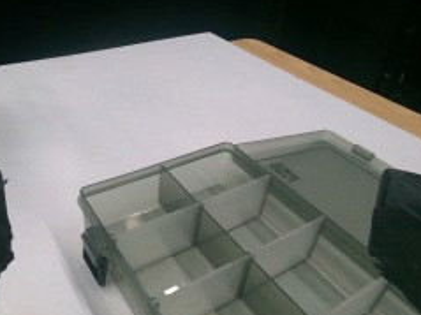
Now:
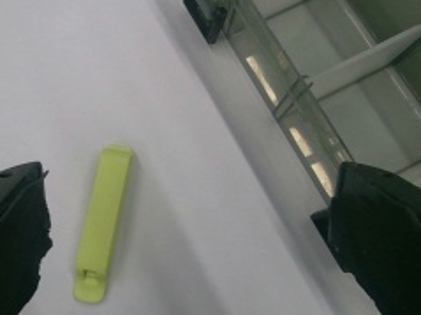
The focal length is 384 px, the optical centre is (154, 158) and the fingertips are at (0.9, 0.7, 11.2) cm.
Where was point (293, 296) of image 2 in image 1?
out of view
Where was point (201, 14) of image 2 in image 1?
[92, 264]
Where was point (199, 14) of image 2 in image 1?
[91, 264]
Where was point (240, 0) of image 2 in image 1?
[114, 251]
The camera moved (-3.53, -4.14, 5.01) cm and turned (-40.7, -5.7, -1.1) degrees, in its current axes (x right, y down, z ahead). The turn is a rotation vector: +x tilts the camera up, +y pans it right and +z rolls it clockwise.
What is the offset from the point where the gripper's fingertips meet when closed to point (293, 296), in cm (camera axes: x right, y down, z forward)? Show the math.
Match in image 1: out of view, so can't triangulate
Depth by eye ≈ 16.1 cm
Right of the camera = (x − centre x) × depth ÷ focal length = (293 − 154) × 16.1 ÷ 384 = 5.8 cm
Down from the camera = (y − centre y) × depth ÷ focal length = (296 − 158) × 16.1 ÷ 384 = 5.8 cm
Offset = (right, down, depth) − fingertips = (5.8, 5.8, 16.1) − (0.9, 0.7, 11.2) = (4.9, 5.1, 4.9) cm
Would closing now pinch that exact spot? no
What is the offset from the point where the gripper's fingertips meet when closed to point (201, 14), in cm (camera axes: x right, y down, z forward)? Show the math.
Match in image 1: (92, 264)
Lens distortion: small
Without the rotation = (92, 264) rotated by (40.7, 5.7, 1.1) degrees = (130, -24)
Parallax in x = 130 − 201 = -71 px
Pixels from centre = 130 − 154 = -24 px
Depth = (focal length × move right − pixels from centre × move ahead) ÷ parallax = (384 × (-3.53) − (-24) × 5.01) ÷ (-71) = (-1355.52 − (-120.24)) ÷ (-71) = -1235.28 ÷ (-71) = 17.4 cm
Right of the camera = (x − centre x) × depth ÷ focal length = (201 − 154) × 17.4 ÷ 384 = 2.1 cm
Down from the camera = (y − centre y) × depth ÷ focal length = (14 − 158) × 17.4 ÷ 384 = -6.5 cm
Offset = (right, down, depth) − fingertips = (2.1, -6.5, 17.4) − (0.9, 0.7, 11.2) = (1.2, -7.2, 6.2) cm
Would closing now pinch that exact spot? no
